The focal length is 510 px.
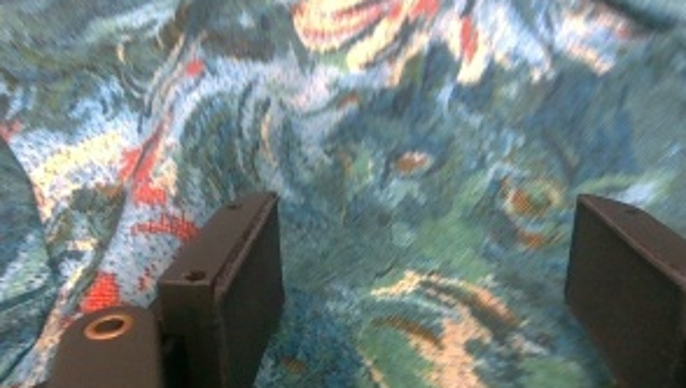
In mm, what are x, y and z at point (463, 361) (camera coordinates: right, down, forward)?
(25, 35, 104)

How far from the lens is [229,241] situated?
7.9 cm

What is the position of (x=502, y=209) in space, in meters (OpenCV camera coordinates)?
(0.039, 0.004, 0.121)

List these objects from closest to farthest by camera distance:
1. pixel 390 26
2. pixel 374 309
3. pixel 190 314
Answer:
pixel 190 314 < pixel 374 309 < pixel 390 26

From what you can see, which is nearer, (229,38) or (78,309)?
(78,309)

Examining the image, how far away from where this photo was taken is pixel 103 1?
17.0 cm

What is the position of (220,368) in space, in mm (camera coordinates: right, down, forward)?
(-17, 24, 70)

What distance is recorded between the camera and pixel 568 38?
146 millimetres

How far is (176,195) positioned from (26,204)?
0.037 metres

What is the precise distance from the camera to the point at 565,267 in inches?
4.44

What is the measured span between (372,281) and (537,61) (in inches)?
3.18

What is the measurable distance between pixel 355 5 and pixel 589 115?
77 mm

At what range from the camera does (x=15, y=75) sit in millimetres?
155

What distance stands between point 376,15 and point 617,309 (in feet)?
0.367

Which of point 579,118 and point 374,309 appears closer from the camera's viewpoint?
point 374,309

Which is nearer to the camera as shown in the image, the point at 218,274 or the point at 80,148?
the point at 218,274

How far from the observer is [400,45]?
0.148 metres

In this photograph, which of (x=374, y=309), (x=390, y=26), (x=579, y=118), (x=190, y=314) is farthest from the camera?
(x=390, y=26)

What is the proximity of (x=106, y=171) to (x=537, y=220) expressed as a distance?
0.360 feet

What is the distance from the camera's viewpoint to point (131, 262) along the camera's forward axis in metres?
0.121

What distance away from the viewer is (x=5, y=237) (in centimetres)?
12.7

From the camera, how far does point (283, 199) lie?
0.417 feet

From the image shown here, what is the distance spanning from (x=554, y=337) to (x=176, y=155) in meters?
0.103
